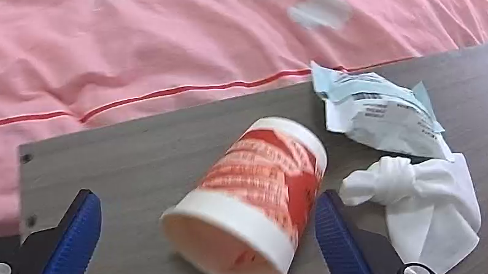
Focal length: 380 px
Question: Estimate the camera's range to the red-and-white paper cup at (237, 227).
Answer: 15.2 centimetres from the camera.

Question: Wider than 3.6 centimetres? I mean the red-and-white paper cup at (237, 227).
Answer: yep

